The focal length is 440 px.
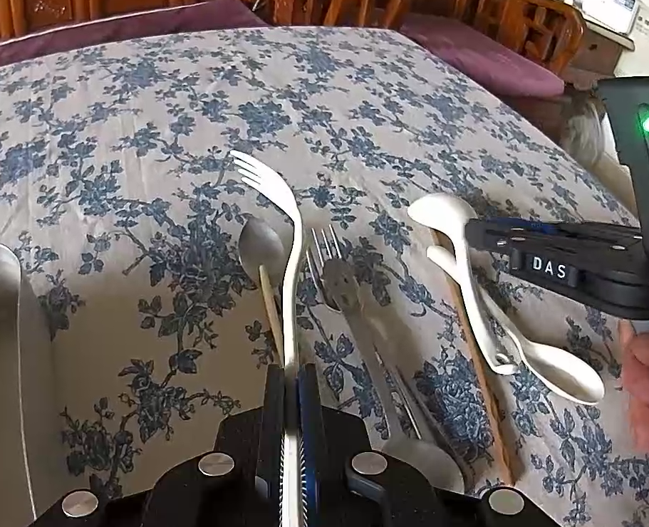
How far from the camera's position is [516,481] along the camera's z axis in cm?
19.7

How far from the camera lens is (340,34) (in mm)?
633

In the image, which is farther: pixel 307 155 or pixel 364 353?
pixel 307 155

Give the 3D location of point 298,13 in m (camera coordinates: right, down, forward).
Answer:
(-0.050, -0.558, 0.863)

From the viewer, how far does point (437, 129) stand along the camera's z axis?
0.44 metres

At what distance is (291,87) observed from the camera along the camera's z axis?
18.04 inches

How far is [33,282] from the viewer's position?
229 millimetres

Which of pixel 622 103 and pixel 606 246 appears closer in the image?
pixel 622 103

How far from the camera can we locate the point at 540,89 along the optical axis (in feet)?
3.29

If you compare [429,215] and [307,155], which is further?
[307,155]

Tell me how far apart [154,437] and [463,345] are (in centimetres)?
18.2

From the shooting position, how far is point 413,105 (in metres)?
0.48

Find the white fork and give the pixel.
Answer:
[290, 295]

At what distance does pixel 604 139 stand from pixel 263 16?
1.47 metres

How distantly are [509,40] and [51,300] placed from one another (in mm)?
1483

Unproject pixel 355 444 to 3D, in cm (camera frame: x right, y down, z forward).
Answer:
(0.6, 3.6, 8.2)

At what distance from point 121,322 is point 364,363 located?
0.14 m

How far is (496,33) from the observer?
4.185 ft
